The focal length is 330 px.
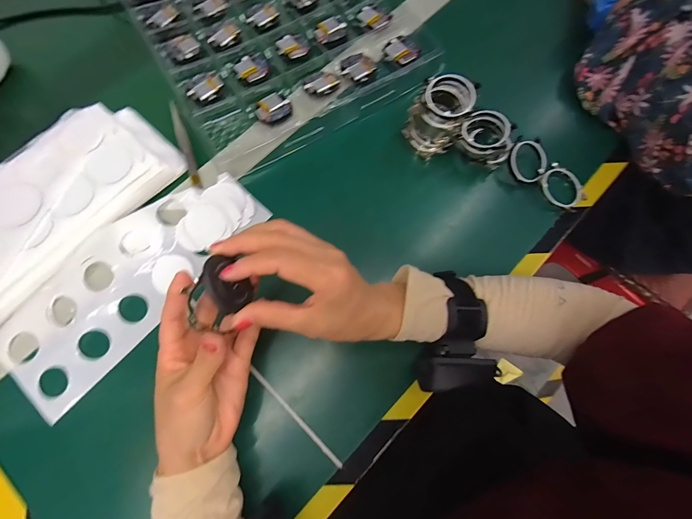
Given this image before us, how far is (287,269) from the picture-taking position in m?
0.216

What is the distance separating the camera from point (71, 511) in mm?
306

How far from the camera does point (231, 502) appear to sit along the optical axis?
0.257 meters

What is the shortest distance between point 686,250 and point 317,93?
23.06 inches

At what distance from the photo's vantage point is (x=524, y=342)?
29.7 cm

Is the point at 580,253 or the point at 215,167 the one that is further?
the point at 580,253

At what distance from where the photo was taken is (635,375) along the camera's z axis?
23.8cm

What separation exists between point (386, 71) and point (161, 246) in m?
0.325

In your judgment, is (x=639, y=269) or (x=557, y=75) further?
(x=639, y=269)

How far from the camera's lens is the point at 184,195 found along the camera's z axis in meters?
0.354

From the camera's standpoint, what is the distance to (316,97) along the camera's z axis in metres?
0.390

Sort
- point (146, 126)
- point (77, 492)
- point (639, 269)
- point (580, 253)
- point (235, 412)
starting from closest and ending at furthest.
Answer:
point (235, 412), point (77, 492), point (146, 126), point (639, 269), point (580, 253)

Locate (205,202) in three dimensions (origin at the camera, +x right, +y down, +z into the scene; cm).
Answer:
(-15.0, -6.1, 35.3)

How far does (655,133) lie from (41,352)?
659mm

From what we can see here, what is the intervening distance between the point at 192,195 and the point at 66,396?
8.82 inches

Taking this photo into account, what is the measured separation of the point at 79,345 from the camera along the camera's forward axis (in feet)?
1.043

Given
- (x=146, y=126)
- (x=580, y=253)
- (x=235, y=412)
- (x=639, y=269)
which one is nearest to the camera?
(x=235, y=412)

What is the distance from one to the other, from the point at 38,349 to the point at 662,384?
51.6cm

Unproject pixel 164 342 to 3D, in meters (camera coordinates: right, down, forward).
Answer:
(-0.136, 0.062, 0.249)

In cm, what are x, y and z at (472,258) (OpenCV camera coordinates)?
(16.9, -0.1, 44.5)

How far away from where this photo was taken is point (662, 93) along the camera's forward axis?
34.2 cm

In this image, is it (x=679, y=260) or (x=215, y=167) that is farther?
(x=679, y=260)

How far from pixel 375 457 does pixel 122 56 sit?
593 mm
